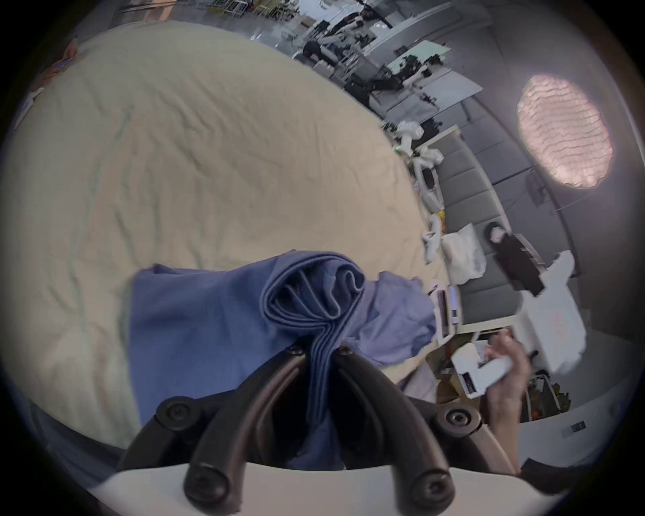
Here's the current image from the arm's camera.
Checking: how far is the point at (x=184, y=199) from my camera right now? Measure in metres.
Its depth is about 0.161 metres.
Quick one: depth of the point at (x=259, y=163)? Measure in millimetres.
It's about 240 millimetres away.
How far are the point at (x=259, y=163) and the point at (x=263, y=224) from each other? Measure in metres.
Close to 0.099 metres.
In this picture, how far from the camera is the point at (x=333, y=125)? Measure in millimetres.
Around 437 millimetres.
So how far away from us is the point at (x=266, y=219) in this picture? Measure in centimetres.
It's 22.2 centimetres away.
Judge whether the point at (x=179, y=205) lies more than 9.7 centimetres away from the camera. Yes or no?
Yes.
